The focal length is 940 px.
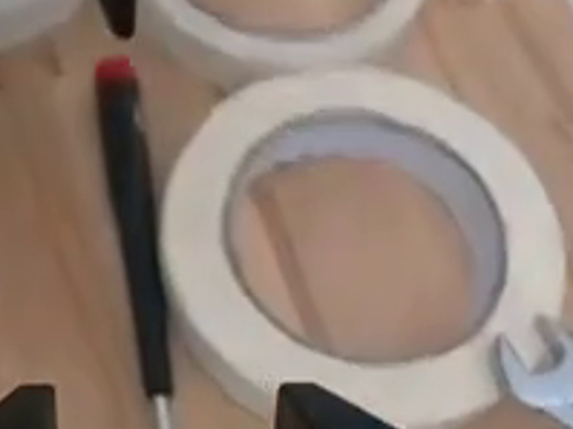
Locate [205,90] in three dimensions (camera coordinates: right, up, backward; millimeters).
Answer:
(-27, 40, -308)

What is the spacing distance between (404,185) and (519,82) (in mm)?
61

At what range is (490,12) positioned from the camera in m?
0.347

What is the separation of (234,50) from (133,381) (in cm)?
10.8

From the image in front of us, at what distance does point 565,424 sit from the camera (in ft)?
0.847

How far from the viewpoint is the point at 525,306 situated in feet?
0.889

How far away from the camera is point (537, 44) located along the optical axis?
0.344 m

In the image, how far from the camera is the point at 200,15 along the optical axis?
30.0 centimetres

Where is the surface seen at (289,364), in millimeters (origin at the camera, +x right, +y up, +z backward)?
(0, -39, -248)

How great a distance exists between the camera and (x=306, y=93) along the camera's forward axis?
29.1 cm

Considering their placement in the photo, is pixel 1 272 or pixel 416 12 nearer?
pixel 1 272

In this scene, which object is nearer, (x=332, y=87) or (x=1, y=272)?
(x=1, y=272)

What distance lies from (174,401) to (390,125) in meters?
0.107

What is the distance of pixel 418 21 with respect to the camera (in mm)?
339

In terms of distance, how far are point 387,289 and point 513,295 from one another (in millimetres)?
35

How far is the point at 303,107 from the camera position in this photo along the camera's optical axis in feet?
0.946

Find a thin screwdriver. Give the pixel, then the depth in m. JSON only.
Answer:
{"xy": [148, 321], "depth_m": 0.259}
